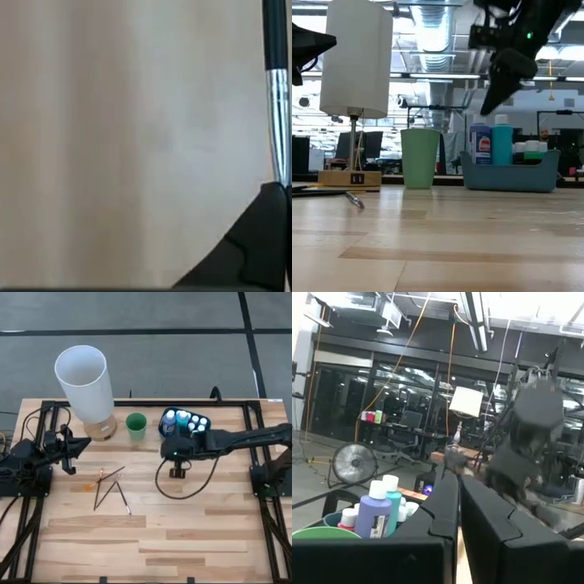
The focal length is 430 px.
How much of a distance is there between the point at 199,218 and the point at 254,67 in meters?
0.092

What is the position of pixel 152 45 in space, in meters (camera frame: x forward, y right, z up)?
(0.240, 0.004, 0.056)

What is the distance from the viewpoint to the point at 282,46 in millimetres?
107

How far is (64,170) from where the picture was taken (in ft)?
0.753

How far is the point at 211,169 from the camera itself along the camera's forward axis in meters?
0.233

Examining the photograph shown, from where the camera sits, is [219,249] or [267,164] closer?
[219,249]

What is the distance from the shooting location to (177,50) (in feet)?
0.788

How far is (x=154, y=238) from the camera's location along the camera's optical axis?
0.228 m

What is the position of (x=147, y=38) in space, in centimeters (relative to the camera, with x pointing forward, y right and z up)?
(24.0, 0.2, 5.9)

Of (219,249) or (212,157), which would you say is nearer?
(219,249)

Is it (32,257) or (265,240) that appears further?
(32,257)

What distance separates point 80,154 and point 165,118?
4.7 cm

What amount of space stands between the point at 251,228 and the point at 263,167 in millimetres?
165

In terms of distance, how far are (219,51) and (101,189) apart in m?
0.100

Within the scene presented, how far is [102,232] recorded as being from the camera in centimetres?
22.7

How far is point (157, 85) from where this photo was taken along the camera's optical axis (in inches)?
9.34

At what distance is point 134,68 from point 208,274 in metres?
0.186

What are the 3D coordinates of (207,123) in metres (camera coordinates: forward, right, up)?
(0.236, 0.035, 0.012)

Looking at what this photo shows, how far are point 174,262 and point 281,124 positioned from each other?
138 millimetres

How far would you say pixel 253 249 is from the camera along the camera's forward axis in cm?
6.8

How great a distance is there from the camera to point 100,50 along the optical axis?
238 mm
